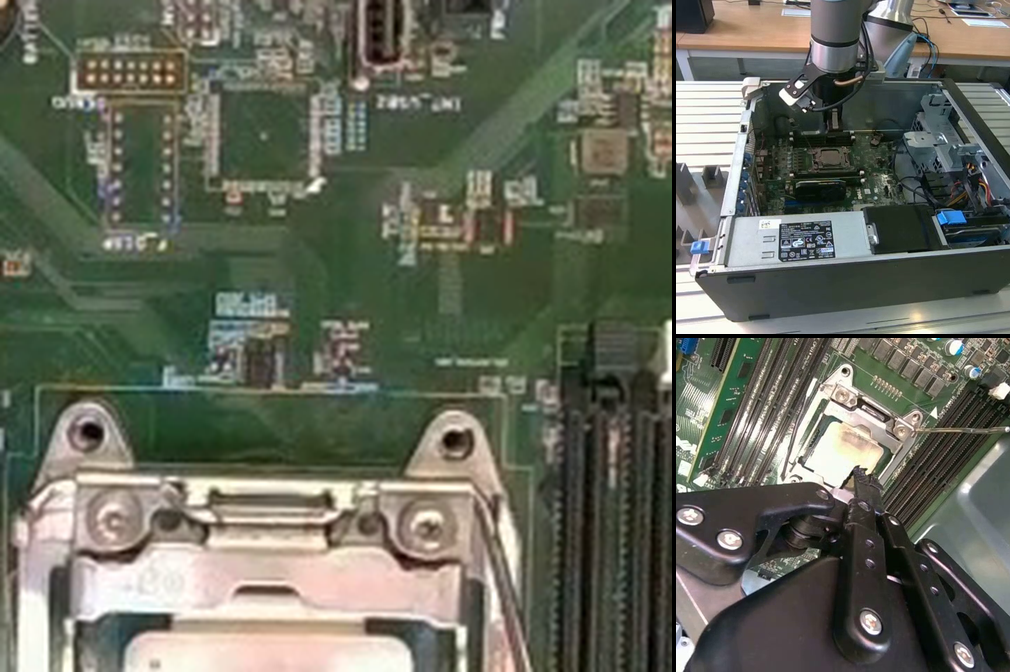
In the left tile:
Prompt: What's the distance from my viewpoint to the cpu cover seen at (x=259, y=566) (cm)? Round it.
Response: Somewhere near 20 cm.

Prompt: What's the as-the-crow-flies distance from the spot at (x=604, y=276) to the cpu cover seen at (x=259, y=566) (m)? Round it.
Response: That's roughly 0.07 m.

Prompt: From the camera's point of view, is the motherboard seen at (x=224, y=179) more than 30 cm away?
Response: no

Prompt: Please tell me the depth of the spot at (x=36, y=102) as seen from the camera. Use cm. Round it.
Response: Depth: 21 cm.

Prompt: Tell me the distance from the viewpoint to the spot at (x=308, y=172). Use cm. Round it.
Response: The depth is 21 cm.

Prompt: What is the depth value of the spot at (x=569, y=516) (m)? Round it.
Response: The depth is 0.21 m.

